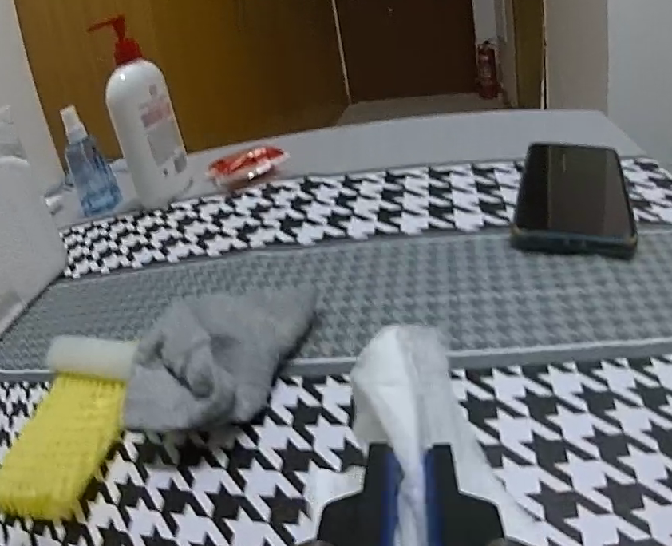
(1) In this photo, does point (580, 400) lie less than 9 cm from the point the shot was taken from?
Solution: no
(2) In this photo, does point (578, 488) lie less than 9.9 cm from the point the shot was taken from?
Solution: no
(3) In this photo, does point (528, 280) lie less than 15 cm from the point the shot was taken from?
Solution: no
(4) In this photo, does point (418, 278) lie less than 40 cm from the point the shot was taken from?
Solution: yes
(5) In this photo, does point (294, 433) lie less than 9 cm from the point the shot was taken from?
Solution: no
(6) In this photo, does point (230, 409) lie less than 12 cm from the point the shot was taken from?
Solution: no
